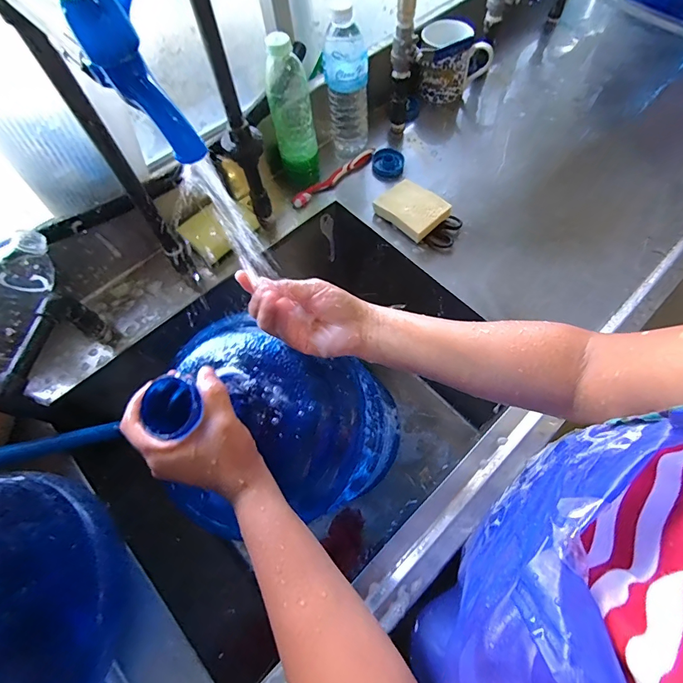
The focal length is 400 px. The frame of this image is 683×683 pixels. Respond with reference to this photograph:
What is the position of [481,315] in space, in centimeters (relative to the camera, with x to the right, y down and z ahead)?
(20.3, -3.8, 55.9)

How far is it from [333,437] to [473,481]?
181 mm

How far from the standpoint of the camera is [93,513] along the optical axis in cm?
40.7

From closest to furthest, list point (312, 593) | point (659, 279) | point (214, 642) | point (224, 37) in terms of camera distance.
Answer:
point (312, 593) → point (214, 642) → point (659, 279) → point (224, 37)

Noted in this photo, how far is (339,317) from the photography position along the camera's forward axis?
1.281 ft

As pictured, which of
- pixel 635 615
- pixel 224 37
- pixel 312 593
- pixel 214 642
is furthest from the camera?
pixel 224 37

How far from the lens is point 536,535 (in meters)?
0.249

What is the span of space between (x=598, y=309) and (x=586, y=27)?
80.8 cm

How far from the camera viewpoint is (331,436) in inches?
17.54

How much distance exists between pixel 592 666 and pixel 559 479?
0.437ft

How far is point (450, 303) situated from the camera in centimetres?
59.3

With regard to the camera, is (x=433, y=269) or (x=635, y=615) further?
(x=433, y=269)

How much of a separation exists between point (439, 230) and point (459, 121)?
361mm

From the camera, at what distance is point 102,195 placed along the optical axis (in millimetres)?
544

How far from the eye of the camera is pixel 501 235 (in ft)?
2.013

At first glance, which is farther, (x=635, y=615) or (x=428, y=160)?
(x=428, y=160)

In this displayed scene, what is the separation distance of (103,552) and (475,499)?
38.9 centimetres

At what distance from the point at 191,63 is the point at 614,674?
80.6 cm

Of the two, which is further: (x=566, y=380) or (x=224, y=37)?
(x=224, y=37)

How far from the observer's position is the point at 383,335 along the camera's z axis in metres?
0.386

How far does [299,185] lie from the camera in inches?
27.73

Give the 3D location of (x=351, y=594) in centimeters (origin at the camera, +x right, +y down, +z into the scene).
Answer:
(0.9, 20.5, 31.6)

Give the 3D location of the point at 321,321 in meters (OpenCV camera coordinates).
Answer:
(-0.019, -0.019, 0.390)
